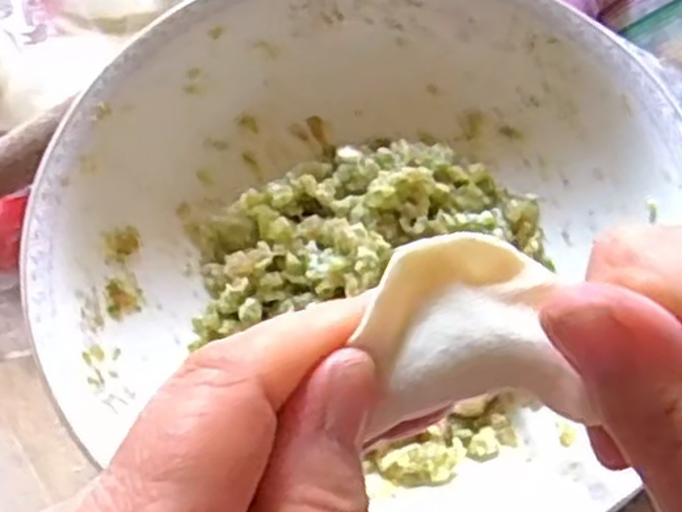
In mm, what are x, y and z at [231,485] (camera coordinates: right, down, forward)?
(-18, 37, 146)

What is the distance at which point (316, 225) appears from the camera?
32.7 cm

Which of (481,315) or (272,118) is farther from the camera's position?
(272,118)

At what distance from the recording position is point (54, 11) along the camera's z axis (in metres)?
0.386

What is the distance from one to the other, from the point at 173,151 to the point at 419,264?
188mm

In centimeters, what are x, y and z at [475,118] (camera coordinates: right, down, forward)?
(5.5, -5.6, 35.1)

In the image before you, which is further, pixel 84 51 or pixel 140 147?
pixel 84 51

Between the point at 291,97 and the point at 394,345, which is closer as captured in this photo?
the point at 394,345

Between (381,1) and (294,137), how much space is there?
65 millimetres

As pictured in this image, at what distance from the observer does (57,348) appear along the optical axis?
0.265 meters

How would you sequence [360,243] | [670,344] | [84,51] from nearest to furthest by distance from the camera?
1. [670,344]
2. [360,243]
3. [84,51]

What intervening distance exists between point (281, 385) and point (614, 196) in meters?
0.200

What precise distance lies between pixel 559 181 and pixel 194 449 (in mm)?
231

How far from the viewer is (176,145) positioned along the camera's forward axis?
1.095ft

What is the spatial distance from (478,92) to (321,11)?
71 millimetres

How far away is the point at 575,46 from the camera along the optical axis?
317mm

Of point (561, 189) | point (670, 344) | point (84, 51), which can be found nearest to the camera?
point (670, 344)

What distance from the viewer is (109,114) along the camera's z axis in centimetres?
30.7

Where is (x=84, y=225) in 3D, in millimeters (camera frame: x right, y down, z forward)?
(-87, -11, 296)

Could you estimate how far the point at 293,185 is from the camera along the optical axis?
33.3 centimetres

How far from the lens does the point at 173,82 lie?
327mm

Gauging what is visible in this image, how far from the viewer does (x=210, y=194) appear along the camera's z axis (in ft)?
1.133

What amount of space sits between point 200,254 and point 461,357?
0.188 metres
